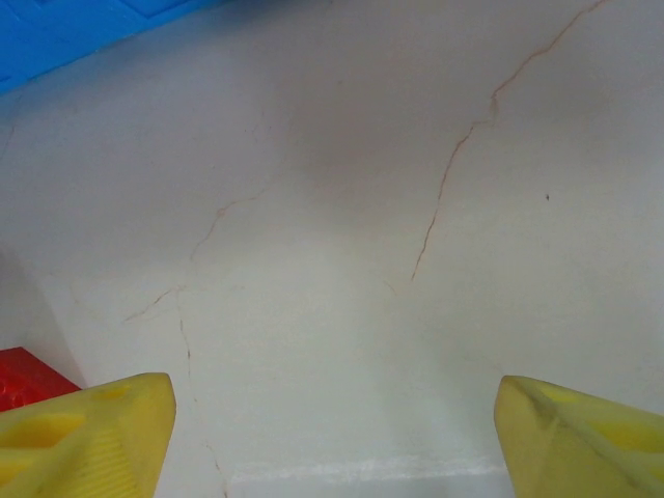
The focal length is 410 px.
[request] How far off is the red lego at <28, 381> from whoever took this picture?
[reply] 0.220 metres
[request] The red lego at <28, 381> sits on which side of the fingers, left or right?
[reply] left
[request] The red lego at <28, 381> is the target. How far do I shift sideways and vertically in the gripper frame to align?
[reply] left by 0.167 metres, then down by 0.091 metres
